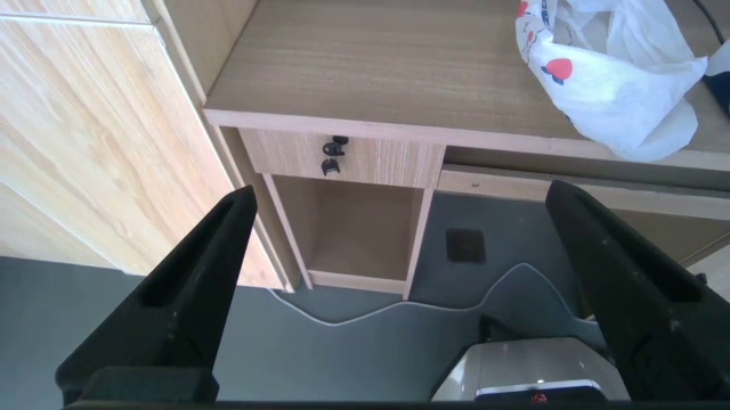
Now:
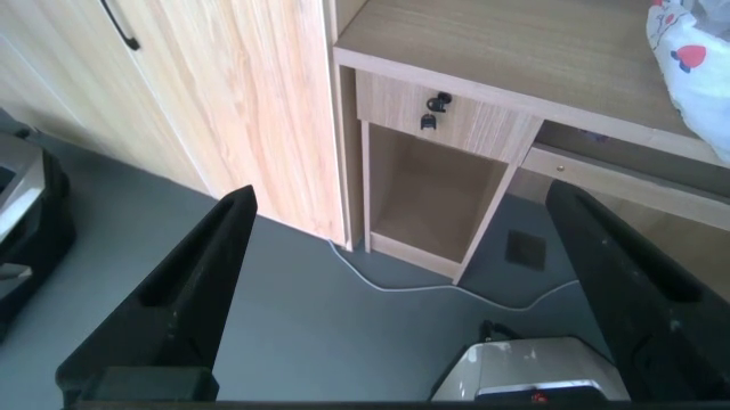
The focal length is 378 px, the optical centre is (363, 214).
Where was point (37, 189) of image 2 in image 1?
out of view
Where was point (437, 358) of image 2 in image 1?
[404, 381]
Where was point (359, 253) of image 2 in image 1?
[302, 292]
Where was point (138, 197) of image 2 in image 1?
[36, 291]
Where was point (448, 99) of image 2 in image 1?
[345, 141]
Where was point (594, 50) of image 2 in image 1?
[479, 61]
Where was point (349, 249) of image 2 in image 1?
[290, 291]
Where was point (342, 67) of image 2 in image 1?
[223, 128]
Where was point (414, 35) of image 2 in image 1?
[292, 78]
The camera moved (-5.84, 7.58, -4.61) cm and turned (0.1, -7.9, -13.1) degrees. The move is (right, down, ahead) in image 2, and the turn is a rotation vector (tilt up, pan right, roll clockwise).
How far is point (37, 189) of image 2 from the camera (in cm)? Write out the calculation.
Same point in image 1: out of view, so can't triangulate
Depth ≈ 98.5 cm
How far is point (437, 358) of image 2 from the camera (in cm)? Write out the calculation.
Same point in image 1: (404, 381)
Lens distortion: small
Corrected for the turn = (404, 381) rotated by (-0.1, 7.9, 13.1) degrees = (417, 396)
Shift in y = 396 − 358 = 38 px
Pixels from centre = 396 − 214 = 182 px
Depth = (focal length × move down − pixels from centre × move ahead) ÷ shift = (378 × 7.58 − 182 × (-4.61)) ÷ 38 = (2865.24 − (-839.02)) ÷ 38 = 3704.26 ÷ 38 = 97.5 cm
